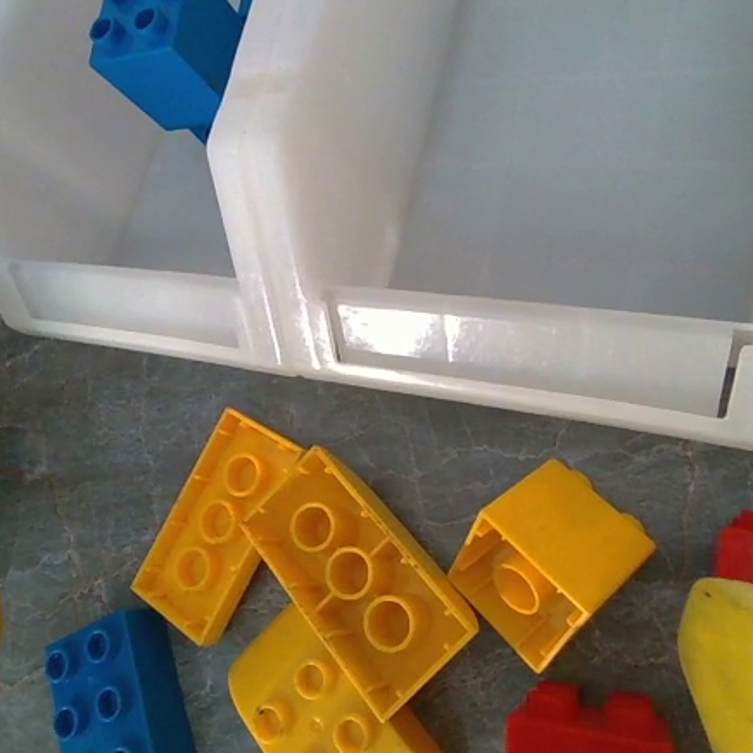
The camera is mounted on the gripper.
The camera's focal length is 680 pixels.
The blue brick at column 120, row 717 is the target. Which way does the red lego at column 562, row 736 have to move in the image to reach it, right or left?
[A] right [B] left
B
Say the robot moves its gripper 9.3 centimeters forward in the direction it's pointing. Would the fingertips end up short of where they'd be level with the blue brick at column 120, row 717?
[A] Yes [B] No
B
